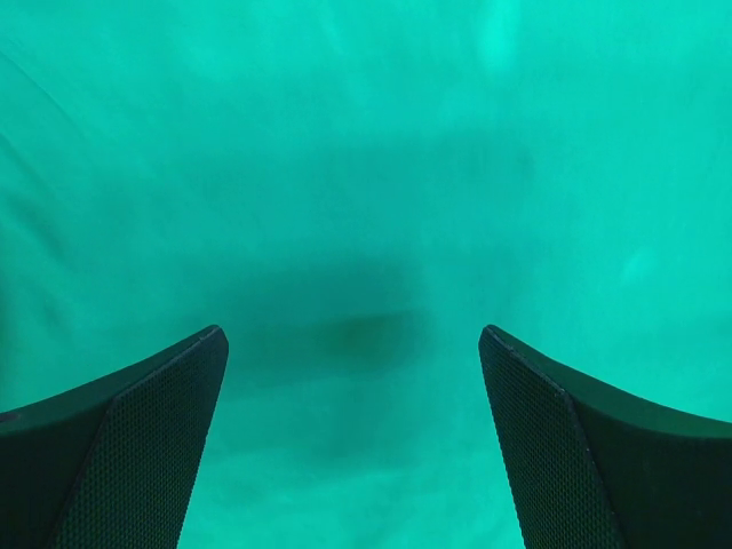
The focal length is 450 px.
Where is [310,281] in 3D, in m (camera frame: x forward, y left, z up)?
(0.169, 0.022, -0.001)

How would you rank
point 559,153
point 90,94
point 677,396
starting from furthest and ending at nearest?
point 677,396 > point 559,153 > point 90,94

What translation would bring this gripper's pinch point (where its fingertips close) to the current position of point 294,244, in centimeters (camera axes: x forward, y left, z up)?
(1.7, 2.1, 3.2)

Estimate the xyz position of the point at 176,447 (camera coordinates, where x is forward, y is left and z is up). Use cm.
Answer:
(11.2, 4.9, -4.2)

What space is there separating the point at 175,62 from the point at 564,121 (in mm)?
143

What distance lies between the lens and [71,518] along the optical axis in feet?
0.24

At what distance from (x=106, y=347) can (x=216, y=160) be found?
0.260ft

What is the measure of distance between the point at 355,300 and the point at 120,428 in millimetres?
98

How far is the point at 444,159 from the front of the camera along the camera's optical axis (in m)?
0.17

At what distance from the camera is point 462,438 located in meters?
0.19

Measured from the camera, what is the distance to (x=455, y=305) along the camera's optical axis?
0.589 feet

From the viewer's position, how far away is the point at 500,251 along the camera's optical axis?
0.18 meters

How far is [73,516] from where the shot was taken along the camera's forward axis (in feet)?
0.24

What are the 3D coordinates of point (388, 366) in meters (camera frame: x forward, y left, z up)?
(0.180, -0.008, -0.035)

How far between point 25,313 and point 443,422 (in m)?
0.16

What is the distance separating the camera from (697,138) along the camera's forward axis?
181 millimetres

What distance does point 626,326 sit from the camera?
0.630ft

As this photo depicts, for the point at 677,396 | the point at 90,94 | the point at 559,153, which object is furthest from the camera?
the point at 677,396

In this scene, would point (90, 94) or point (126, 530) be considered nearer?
point (126, 530)

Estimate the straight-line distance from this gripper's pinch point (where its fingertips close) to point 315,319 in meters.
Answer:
0.03

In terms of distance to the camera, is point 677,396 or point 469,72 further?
point 677,396

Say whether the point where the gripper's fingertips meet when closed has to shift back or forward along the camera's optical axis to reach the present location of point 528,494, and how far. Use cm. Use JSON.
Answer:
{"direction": "back", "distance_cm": 4.3}

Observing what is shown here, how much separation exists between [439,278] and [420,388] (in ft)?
0.15

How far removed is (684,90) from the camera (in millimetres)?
177

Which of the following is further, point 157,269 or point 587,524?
point 157,269

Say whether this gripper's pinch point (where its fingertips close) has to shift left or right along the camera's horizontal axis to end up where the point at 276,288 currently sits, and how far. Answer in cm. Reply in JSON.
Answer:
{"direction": "left", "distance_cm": 2.8}

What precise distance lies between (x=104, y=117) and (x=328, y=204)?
0.08 metres
